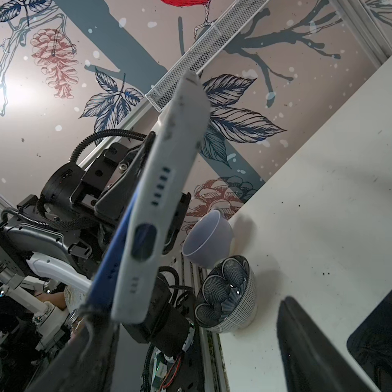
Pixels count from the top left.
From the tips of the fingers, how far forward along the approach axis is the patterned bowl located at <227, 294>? 9.3 inches.
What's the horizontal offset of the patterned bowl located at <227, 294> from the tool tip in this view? 2.0 inches right.
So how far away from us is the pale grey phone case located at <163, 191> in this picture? 2.7 inches.
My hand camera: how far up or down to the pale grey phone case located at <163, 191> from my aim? 2.0 inches up.
